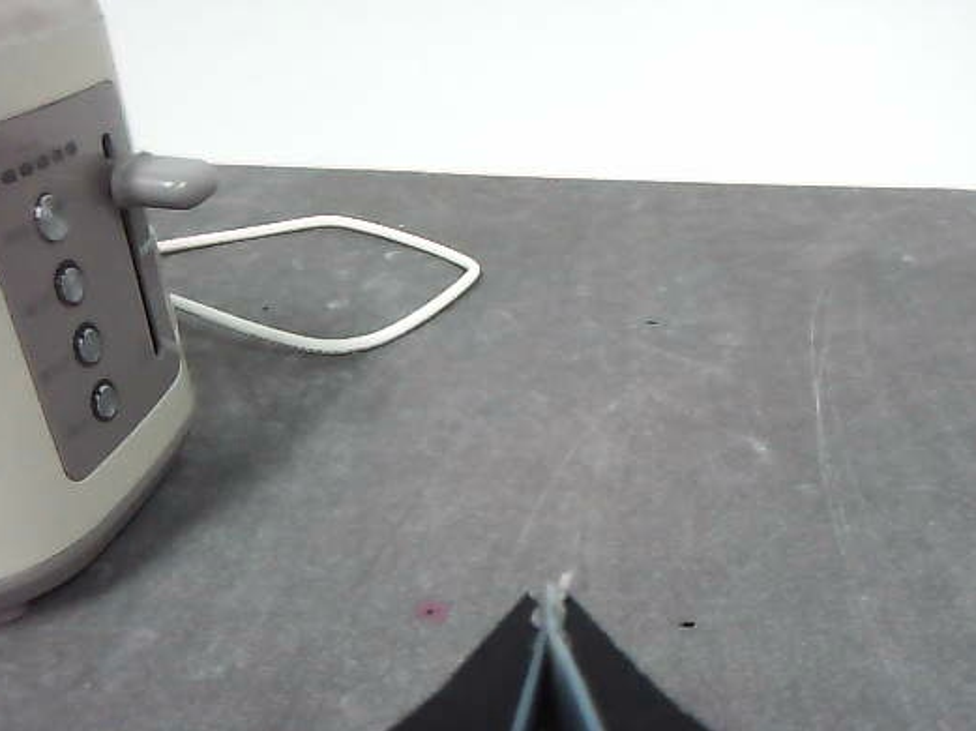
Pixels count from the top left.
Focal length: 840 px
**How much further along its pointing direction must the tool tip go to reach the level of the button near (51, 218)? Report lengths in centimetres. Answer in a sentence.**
Along where the gripper points, the separation between its tips and the button near (51, 218) is 14.0cm.

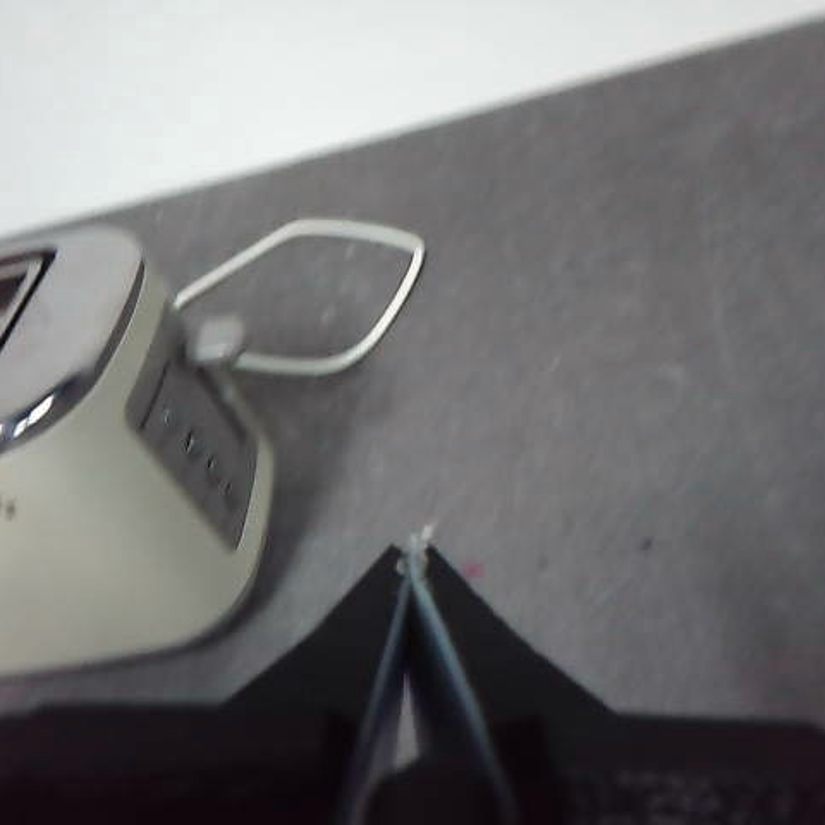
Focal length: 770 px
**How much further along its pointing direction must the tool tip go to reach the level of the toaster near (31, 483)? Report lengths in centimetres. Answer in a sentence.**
Along where the gripper points, the separation between its tips and the toaster near (31, 483) is 15.1cm.

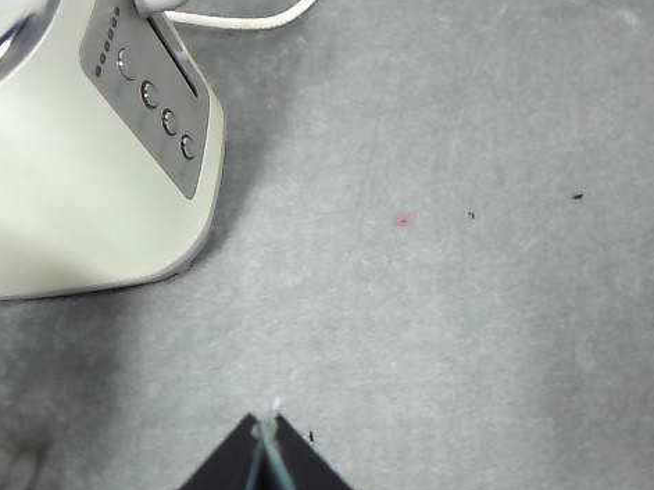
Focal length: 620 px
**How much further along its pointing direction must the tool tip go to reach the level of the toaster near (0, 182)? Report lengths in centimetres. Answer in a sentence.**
Along where the gripper points, the separation between its tips and the toaster near (0, 182) is 17.3cm.

